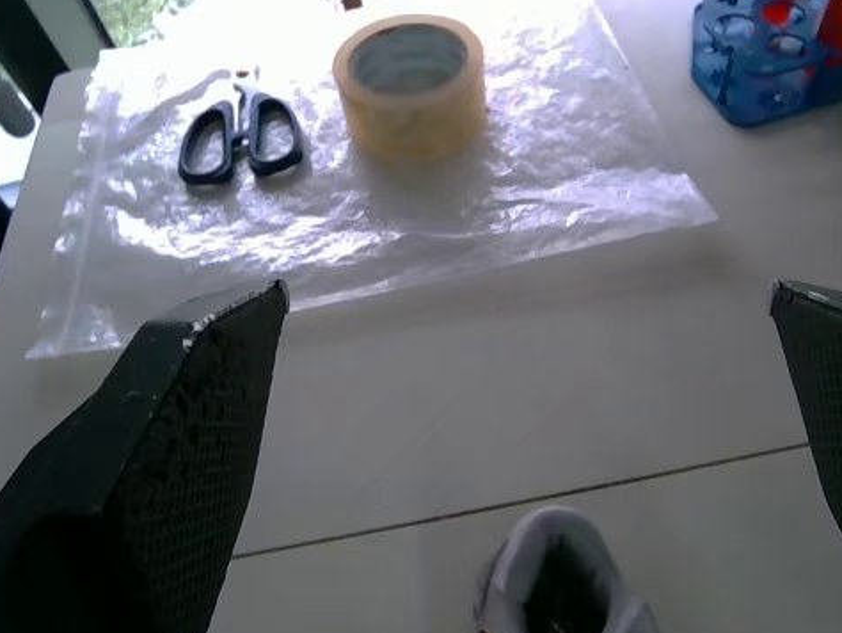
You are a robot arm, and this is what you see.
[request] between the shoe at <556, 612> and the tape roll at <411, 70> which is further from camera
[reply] The tape roll
